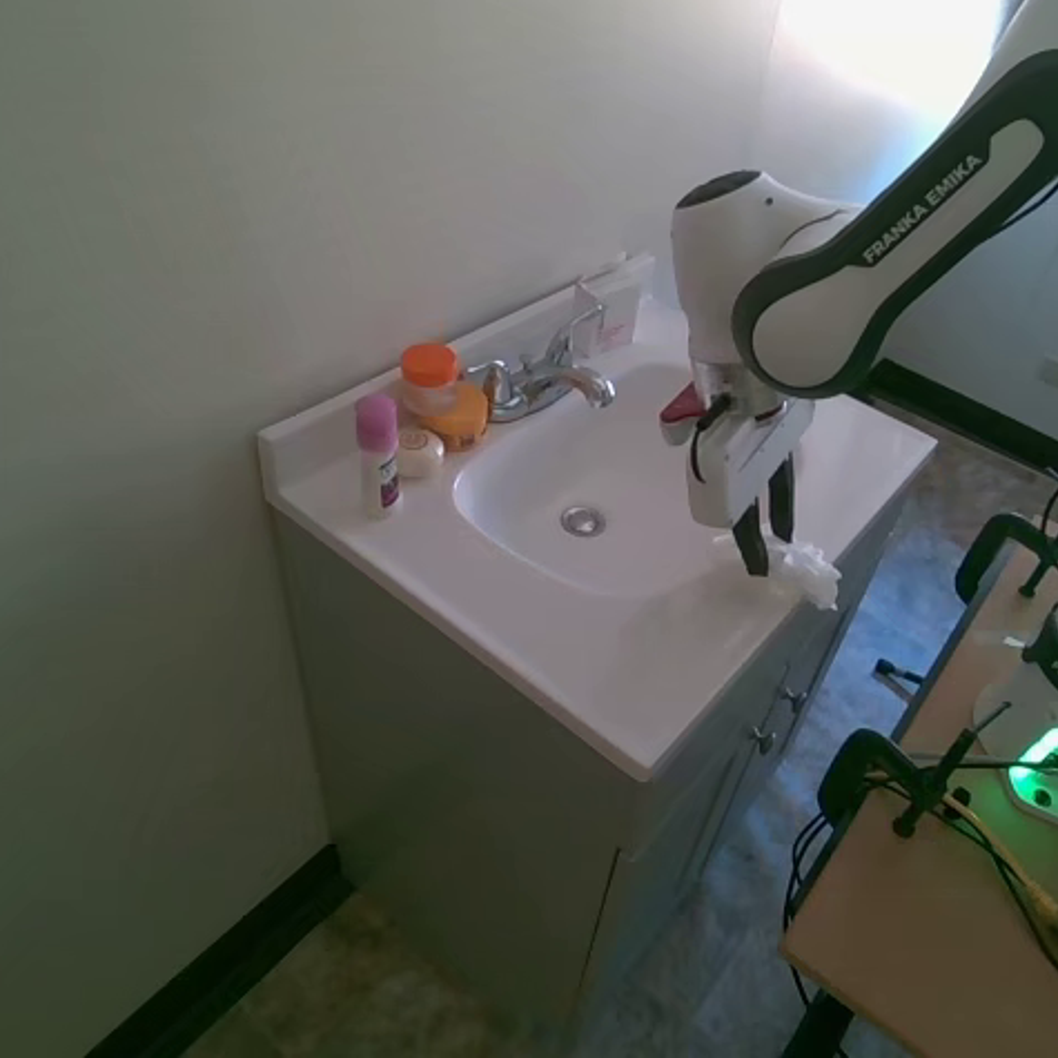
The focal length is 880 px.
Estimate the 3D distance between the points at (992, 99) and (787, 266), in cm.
14.5
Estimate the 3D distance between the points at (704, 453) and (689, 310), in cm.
11.3
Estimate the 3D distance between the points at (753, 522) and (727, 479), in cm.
8.6
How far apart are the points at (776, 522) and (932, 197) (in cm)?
40.0
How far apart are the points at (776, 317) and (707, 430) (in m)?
0.141
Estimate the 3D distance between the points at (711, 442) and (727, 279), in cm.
12.6
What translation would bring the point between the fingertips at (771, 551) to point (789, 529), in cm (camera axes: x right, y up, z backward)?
1.9, 2.1, -1.0
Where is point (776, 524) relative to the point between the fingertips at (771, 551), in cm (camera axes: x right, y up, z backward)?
0.7, 2.6, -1.6
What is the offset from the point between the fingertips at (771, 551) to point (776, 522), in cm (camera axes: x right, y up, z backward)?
0.7, 2.8, -1.4
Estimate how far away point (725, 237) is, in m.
0.648
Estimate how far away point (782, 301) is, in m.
0.570
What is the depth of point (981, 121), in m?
0.491
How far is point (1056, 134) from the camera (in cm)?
48.2
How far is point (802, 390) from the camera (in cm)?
59.9
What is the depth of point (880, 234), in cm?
53.2
